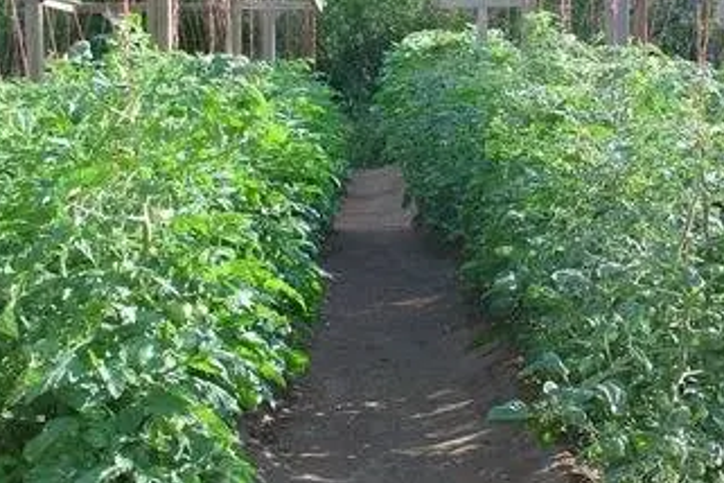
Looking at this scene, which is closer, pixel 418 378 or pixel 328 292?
pixel 418 378

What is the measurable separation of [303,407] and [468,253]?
2.19m

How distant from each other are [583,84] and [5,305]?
3.33 meters

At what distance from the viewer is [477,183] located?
8.29m

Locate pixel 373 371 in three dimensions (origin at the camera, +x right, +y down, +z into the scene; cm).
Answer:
(7, 81, 865)

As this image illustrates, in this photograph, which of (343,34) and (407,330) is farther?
(343,34)

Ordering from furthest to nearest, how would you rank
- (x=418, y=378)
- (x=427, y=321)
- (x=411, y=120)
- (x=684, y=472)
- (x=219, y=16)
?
(x=219, y=16), (x=411, y=120), (x=427, y=321), (x=418, y=378), (x=684, y=472)

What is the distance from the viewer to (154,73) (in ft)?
18.1

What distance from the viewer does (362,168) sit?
23498 mm

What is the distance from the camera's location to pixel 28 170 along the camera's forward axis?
4524mm

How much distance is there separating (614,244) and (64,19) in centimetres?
2314

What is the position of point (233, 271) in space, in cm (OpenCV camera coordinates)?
(-40, 10, 435)

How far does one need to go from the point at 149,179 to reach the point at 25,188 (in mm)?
415

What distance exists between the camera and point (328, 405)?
309 inches

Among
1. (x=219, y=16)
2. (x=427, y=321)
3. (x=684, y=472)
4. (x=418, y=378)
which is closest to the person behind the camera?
(x=684, y=472)

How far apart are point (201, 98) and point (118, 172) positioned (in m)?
1.61

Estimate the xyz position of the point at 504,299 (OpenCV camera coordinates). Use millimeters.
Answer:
(571, 231, 5561)

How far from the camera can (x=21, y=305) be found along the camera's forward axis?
4.12 meters

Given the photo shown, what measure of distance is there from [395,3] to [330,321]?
19797mm

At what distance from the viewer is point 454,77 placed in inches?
464

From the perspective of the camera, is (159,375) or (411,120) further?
(411,120)

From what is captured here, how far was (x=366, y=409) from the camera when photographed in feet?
25.5

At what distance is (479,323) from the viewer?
9200 mm
